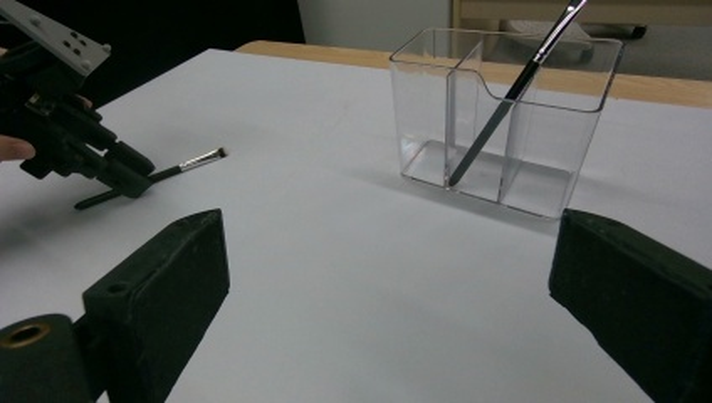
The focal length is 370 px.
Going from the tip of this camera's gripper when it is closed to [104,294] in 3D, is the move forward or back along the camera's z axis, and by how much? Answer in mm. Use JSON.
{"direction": "back", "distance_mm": 54}

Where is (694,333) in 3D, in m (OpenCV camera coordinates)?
(0.058, 0.022, 0.062)

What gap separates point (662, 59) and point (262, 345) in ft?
6.391

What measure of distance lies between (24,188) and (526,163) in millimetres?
485

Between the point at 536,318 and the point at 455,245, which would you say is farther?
the point at 455,245

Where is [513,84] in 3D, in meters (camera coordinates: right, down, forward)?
(0.106, -0.079, 0.242)

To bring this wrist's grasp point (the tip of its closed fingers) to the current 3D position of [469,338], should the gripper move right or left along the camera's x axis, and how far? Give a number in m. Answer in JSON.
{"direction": "right", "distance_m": 0.054}

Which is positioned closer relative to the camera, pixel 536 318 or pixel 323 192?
pixel 536 318

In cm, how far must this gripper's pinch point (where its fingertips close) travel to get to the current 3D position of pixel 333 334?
12.5

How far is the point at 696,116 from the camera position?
1.007ft

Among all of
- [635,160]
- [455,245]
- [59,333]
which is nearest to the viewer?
[59,333]

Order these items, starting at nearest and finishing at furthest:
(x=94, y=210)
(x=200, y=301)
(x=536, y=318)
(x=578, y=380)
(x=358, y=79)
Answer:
1. (x=200, y=301)
2. (x=578, y=380)
3. (x=536, y=318)
4. (x=94, y=210)
5. (x=358, y=79)

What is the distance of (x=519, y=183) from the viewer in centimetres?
24.5

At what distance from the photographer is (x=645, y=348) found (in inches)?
2.78

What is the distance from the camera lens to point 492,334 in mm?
200

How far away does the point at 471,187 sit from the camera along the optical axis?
273mm

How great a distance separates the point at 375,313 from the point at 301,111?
0.271 metres

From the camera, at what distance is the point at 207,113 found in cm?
45.3

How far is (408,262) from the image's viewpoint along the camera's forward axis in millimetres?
243

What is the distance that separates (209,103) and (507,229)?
15.67 inches

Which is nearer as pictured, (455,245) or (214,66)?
(455,245)

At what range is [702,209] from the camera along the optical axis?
23.8 cm

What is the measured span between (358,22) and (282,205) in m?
1.510

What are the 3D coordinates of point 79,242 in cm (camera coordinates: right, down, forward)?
(-23.5, 3.4, 30.9)

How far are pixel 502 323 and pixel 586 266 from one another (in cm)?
13.4

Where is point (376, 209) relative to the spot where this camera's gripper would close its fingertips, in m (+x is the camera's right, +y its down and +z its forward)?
(0.009, -0.003, 0.172)

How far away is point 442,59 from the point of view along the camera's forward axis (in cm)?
27.3
